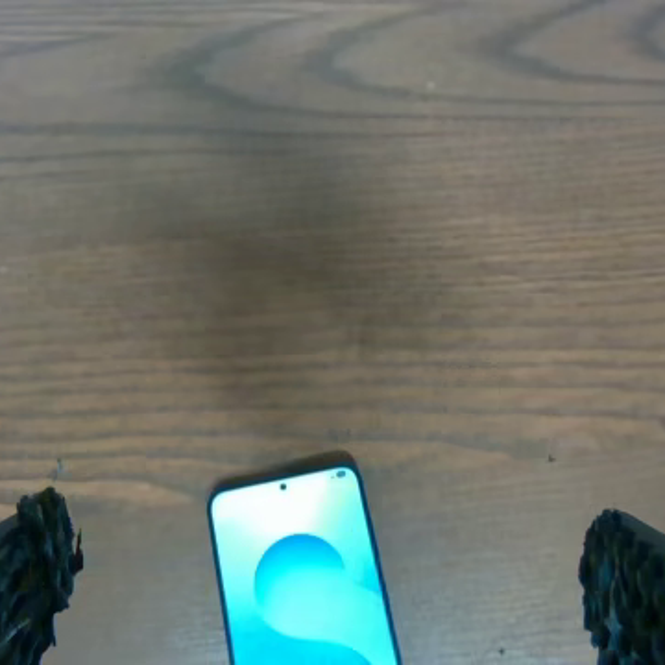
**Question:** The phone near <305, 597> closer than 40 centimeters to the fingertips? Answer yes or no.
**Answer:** Yes

